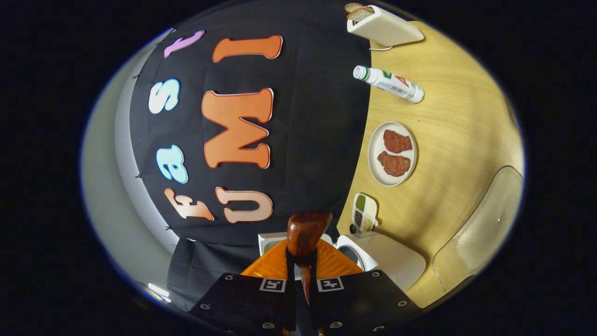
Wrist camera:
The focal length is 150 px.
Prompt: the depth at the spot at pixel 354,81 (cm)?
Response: 48.0 centimetres

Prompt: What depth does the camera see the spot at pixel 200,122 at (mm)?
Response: 495 millimetres

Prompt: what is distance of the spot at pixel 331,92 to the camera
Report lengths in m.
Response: 0.501 metres

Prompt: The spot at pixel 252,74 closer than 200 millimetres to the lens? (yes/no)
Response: No

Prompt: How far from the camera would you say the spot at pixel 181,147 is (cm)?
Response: 52.9 centimetres

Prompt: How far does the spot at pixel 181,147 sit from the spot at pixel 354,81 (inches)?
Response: 33.0 inches

